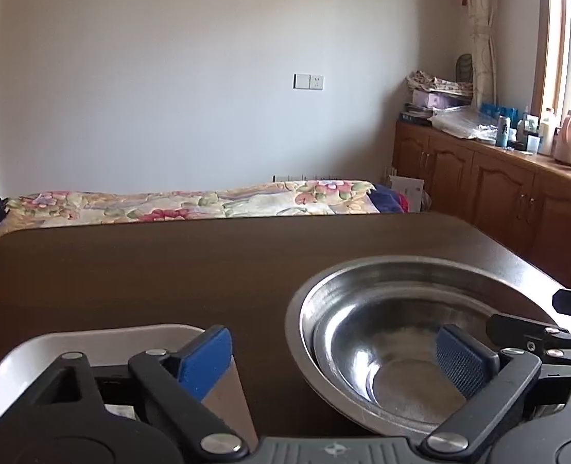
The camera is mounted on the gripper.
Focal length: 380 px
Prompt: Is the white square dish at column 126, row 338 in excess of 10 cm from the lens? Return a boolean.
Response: true

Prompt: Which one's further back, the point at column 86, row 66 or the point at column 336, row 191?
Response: the point at column 86, row 66

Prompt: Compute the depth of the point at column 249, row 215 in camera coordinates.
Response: roughly 128 cm

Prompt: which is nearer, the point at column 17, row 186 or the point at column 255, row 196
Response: the point at column 255, row 196

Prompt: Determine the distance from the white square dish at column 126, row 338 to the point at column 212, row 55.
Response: roughly 196 cm

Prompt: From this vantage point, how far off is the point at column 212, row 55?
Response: roughly 188 cm

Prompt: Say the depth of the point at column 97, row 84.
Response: roughly 179 cm

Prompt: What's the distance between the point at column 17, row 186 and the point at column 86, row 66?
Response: roughly 79 cm

